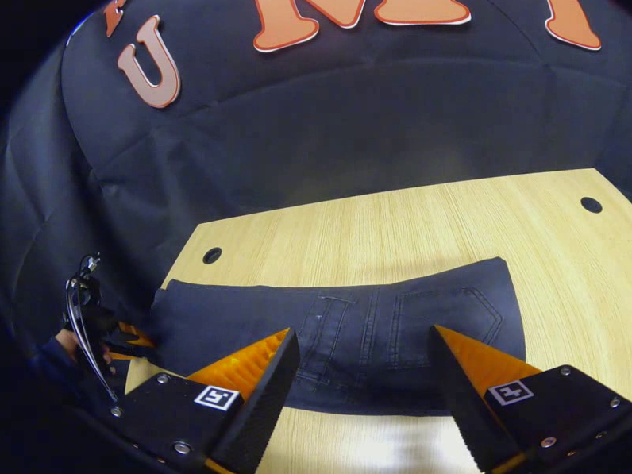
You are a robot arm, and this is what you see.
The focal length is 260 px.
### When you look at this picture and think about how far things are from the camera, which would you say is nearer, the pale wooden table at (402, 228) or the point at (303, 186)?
The pale wooden table at (402, 228) is closest.

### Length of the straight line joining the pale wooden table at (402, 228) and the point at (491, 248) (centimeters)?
Around 17.1cm, point to point.

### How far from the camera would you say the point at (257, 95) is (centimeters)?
42.1cm or so.

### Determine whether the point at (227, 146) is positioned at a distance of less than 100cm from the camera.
Yes

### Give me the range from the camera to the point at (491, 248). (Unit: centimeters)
Its depth is about 34.5cm.

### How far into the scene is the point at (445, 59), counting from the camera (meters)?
About 0.273m from the camera.

